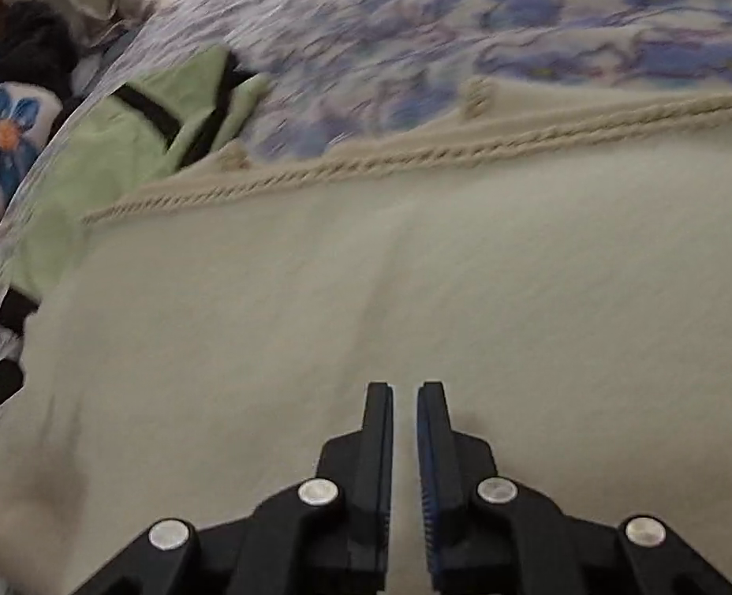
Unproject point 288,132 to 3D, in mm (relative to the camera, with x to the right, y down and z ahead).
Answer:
(-64, -131, 368)

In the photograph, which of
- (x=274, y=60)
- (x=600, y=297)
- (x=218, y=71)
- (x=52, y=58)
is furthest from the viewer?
(x=52, y=58)

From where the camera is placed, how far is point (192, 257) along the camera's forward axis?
10.92 inches

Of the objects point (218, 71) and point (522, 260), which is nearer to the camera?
point (522, 260)

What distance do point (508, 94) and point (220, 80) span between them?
28.4 cm

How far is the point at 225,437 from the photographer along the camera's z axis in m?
0.192

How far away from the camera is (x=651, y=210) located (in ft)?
0.577

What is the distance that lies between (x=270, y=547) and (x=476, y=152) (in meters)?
0.226

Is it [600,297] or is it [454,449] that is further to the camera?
[600,297]

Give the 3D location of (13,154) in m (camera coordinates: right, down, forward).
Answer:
(-0.695, -0.263, 0.726)

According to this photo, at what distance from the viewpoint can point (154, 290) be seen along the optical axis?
0.277 meters

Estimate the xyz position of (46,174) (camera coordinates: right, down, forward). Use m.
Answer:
(-0.551, -0.200, 0.676)

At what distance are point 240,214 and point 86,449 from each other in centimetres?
16.9

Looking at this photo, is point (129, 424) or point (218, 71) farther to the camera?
point (218, 71)

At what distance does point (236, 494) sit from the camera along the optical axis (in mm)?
174

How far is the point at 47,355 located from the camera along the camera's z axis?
0.315 m

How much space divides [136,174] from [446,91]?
30.6 centimetres

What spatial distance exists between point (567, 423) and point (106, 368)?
0.838 feet

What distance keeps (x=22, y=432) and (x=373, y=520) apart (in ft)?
1.103

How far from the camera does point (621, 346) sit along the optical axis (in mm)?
147

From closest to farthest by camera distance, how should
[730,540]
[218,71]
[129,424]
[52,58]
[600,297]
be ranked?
[730,540], [600,297], [129,424], [218,71], [52,58]

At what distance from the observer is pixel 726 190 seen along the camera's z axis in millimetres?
165

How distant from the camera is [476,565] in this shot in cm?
6.6
